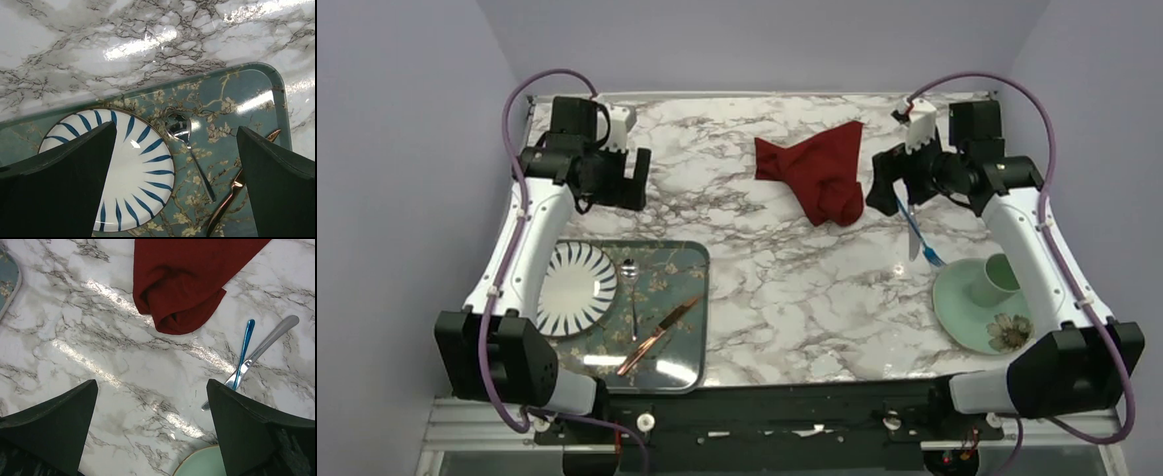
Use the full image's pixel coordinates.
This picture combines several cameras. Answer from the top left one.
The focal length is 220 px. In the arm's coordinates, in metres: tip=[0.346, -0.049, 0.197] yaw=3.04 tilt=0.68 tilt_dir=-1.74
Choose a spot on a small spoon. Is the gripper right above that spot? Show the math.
Small spoon: pixel (181, 128)
Where the gripper would land: (173, 91)
Error right in the image ≈ 0.010 m
Error up in the image ≈ -0.048 m
Image right, in the arm's axes = (cos(yaw), sin(yaw)) = (cos(3.04), sin(3.04)) = (-0.995, 0.101)
Image up, in the arm's axes = (-sin(yaw), cos(yaw)) = (-0.101, -0.995)
Move = error right × image right + error up × image up = 0.010 × (-0.995, 0.101) + (-0.048) × (-0.101, -0.995) = (-0.005, 0.049) m
New position = tip + move = (0.346, -0.049) + (-0.005, 0.049) = (0.341, 0.000) m
Distance to move = √((-0.005)² + 0.049²) = 0.049 m
Lined up (within 0.02 m)? 0.049 ≥ 0.02, so no
